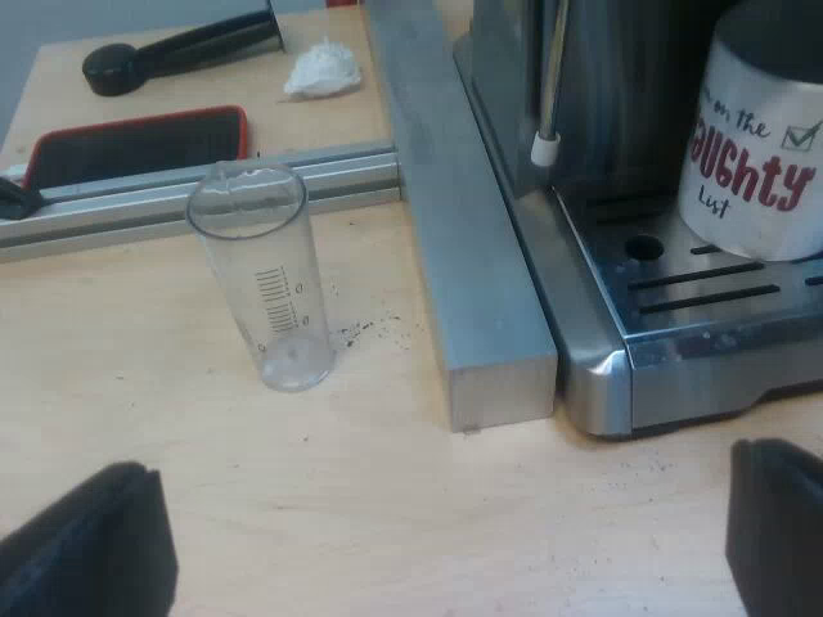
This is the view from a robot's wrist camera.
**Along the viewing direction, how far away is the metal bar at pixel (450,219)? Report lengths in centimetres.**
41.4 centimetres

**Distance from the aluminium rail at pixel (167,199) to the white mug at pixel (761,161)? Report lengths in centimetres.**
32.7 centimetres

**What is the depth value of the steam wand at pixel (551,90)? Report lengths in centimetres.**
37.0 centimetres

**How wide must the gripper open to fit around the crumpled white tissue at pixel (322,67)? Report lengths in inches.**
2.0 inches

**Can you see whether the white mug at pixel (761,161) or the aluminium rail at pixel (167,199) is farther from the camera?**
the aluminium rail

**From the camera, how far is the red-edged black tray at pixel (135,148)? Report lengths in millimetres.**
530 millimetres

